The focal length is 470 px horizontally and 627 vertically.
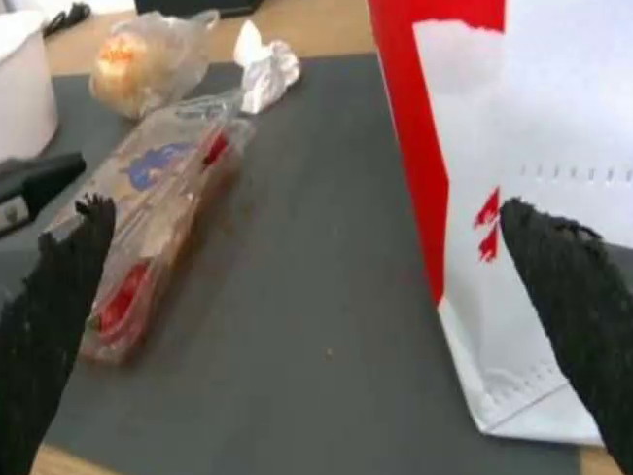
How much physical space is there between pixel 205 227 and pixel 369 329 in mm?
147

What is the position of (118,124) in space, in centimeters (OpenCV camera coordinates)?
(-22.0, -9.4, 50.1)

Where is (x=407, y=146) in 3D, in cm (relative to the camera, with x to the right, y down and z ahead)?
(4.1, -3.1, 21.7)

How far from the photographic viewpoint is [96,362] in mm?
282

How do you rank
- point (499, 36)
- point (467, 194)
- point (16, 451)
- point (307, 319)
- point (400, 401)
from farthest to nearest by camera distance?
1. point (307, 319)
2. point (400, 401)
3. point (467, 194)
4. point (499, 36)
5. point (16, 451)

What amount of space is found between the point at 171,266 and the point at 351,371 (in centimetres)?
13.8

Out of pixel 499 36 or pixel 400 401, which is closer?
pixel 499 36

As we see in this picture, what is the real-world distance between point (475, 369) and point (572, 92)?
0.102 meters

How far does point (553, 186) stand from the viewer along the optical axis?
0.161 metres

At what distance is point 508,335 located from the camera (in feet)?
0.641

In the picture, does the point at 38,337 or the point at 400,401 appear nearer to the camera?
the point at 38,337

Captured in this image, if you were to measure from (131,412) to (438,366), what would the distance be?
16.5cm

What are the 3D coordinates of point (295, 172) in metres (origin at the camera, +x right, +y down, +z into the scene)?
(-0.018, -0.040, 0.382)

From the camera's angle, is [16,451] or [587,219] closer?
[16,451]

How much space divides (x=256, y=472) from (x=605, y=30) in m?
0.188

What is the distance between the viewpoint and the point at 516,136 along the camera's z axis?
0.518ft

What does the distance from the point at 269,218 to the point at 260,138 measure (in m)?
0.099

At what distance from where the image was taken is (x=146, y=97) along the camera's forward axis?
47.6cm

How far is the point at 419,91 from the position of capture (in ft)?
0.613

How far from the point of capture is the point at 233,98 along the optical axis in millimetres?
462

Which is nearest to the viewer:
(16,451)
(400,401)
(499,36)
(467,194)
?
(16,451)

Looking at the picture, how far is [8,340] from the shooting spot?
0.072m

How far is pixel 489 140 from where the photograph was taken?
163 millimetres
